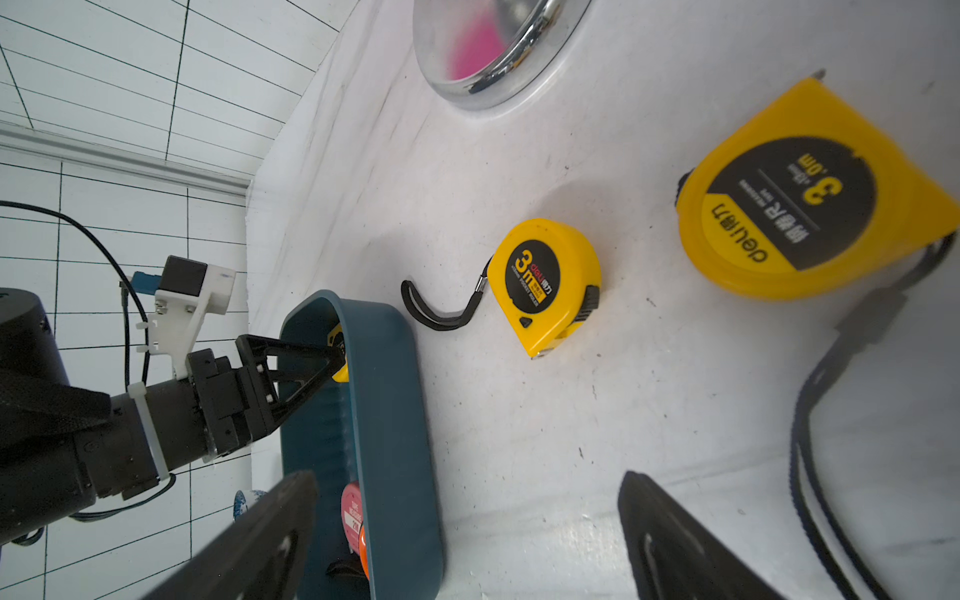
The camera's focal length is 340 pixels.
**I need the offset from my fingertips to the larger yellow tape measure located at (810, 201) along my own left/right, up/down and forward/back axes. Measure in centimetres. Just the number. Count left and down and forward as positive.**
(-10.2, -6.8, +4.0)

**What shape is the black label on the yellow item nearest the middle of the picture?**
Round

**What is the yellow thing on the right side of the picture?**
A tape measure

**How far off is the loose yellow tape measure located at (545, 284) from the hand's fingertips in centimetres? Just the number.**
9.7

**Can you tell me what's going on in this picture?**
A black robot arm reaches its gripper into a blue-grey bin beside two yellow tape measures lying on a pale marbled surface.

